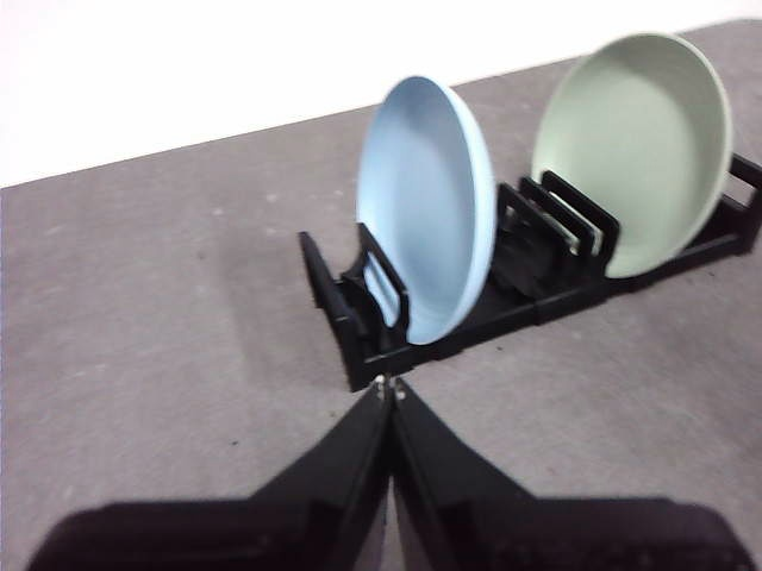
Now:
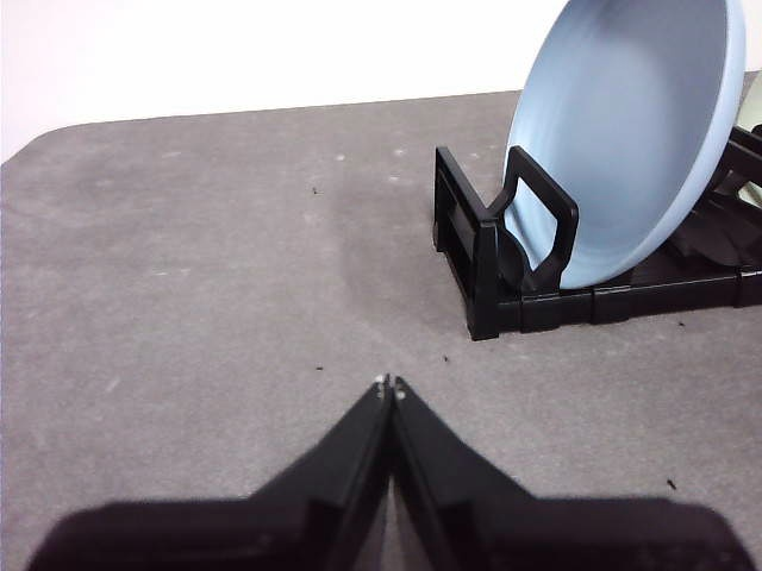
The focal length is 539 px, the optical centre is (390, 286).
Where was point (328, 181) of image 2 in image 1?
[212, 242]
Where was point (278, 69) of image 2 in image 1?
[140, 118]
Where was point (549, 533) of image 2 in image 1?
on the gripper
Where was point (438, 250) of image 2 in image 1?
[317, 307]
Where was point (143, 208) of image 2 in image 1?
[43, 302]
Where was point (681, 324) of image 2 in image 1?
[499, 348]
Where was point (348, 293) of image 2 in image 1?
[248, 364]
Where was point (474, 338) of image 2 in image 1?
[352, 390]
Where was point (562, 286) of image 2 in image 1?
[410, 341]
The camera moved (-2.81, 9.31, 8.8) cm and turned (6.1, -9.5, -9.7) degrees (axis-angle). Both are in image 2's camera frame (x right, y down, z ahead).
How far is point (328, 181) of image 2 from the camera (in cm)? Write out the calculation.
Match in image 1: (212, 242)
Lens distortion: small
With the camera's turn undone = (212, 242) rotated by (-6.1, 9.5, 9.7) degrees = (312, 279)
Shift in y = 279 - 181 = 98 px
Pixels from centre = 279 - 286 = -7 px
Depth = (focal length * move down - pixels from centre * move ahead) / shift = (539 * 9.31 - (-7) * 8.8) / 98 = (5018.09 - (-61.6)) / 98 = 5079.69 / 98 = 51.8 cm
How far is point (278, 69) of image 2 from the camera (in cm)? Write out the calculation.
Match in image 1: (140, 118)
Lens distortion: small
With the camera's turn undone = (140, 118) rotated by (-6.1, 9.5, 9.7) degrees = (271, 157)
Shift in y = 157 - 69 = 88 px
Pixels from centre = 157 - 286 = -129 px
Depth = (focal length * move down - pixels from centre * move ahead) / shift = (539 * 9.31 - (-129) * 8.8) / 88 = (5018.09 - (-1135.2)) / 88 = 6153.29 / 88 = 69.9 cm
